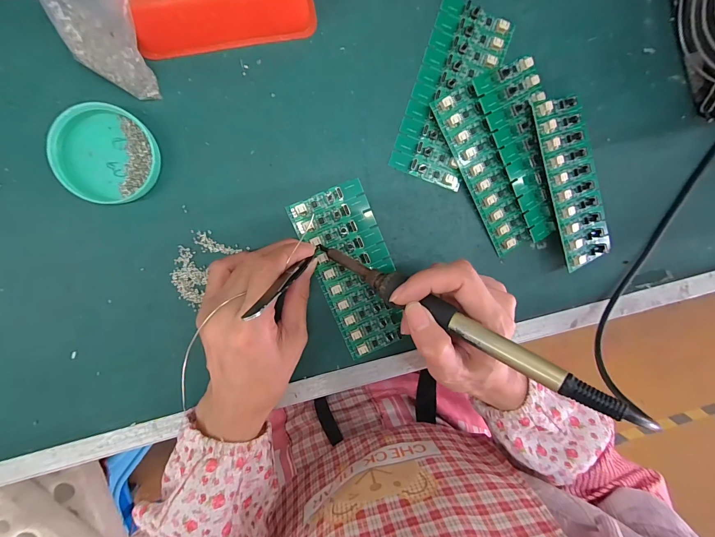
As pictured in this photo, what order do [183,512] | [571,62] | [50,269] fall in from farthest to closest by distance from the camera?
[571,62] → [50,269] → [183,512]

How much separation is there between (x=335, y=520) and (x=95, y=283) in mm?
253

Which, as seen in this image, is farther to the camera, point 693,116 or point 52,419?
point 693,116

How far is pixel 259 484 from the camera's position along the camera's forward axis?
0.803 ft

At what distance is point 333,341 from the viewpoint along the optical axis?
0.916 feet

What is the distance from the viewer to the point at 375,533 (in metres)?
0.219

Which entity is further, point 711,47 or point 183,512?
point 711,47

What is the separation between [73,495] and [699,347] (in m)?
1.955

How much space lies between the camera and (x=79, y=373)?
0.837 feet

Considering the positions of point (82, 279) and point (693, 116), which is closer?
point (82, 279)

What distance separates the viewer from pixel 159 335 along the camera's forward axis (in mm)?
259

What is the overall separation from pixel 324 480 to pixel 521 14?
17.22 inches

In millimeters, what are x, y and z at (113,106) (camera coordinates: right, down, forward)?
(-173, -116, 233)

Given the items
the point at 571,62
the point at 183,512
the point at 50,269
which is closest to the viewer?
the point at 183,512

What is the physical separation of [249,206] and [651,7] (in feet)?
1.237

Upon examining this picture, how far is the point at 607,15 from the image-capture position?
27.3cm

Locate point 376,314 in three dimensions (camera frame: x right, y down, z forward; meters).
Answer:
(0.016, 0.039, 0.278)

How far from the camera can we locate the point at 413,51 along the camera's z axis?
0.259 metres

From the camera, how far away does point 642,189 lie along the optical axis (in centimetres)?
29.6

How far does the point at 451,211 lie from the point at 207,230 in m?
0.199

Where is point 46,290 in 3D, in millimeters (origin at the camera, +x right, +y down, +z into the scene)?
(-235, 17, 247)

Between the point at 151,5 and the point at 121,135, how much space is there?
89 mm

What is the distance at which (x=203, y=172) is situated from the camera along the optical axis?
253 mm
